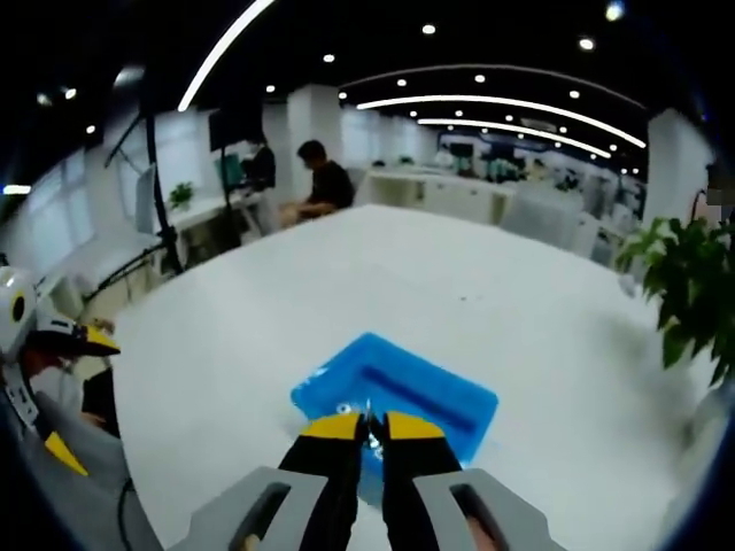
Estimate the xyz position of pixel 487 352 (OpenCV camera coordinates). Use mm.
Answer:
(175, 91, 327)

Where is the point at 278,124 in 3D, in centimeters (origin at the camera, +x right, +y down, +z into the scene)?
(-162.9, -297.7, 335.8)

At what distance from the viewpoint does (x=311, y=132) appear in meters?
3.108

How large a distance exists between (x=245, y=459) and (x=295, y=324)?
0.239 m

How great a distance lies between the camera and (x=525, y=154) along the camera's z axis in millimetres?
3651

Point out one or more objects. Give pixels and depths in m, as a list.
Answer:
- container [396, 396]: 0.270 m

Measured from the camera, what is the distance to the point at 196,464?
17.1 centimetres

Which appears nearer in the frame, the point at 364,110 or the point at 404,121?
the point at 364,110

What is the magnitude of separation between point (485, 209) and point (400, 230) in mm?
1827

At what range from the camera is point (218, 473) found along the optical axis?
169mm

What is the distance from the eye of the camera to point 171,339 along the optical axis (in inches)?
13.68

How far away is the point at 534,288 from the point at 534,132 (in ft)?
17.661

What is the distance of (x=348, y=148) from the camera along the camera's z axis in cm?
446.9

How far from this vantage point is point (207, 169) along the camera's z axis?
289.0 centimetres

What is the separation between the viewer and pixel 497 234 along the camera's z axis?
0.787 m

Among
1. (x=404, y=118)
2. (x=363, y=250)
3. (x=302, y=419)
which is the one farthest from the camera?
(x=404, y=118)

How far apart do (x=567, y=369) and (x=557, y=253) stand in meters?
0.585

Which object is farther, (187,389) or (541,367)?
(541,367)
